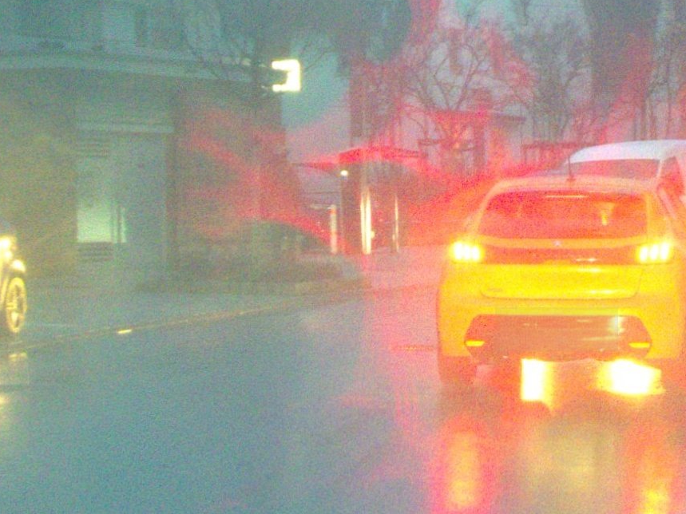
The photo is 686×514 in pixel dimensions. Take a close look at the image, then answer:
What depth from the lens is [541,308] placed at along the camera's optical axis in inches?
685

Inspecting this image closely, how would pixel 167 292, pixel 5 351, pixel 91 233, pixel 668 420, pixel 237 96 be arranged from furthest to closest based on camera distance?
pixel 237 96 → pixel 91 233 → pixel 167 292 → pixel 5 351 → pixel 668 420

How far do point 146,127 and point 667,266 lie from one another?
2157 cm

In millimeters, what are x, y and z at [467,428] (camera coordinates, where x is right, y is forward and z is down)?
(794, 17410, 1086)

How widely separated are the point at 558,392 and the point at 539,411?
0.58ft

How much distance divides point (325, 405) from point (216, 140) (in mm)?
22627

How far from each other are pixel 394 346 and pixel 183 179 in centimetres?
2179

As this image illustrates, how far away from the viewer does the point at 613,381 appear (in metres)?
17.4

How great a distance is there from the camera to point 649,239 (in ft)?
57.0

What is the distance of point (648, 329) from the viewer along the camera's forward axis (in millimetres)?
17370

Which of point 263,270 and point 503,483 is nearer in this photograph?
point 503,483

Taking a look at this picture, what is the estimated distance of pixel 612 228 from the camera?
1738 centimetres

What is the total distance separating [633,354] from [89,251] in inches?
786

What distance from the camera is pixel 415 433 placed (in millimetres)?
17446

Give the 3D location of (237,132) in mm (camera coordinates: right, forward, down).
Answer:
(-1554, 40334, -1829)

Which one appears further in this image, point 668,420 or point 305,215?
point 305,215

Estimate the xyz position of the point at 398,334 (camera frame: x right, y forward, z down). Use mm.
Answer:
(358, 17570, 495)

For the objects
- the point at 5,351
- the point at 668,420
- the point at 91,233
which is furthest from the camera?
the point at 91,233

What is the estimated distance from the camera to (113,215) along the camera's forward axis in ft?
124

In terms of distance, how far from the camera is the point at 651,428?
17301 mm

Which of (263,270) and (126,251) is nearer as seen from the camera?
(263,270)

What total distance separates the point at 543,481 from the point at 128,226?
70.3 feet

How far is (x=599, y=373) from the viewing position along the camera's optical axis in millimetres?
17319
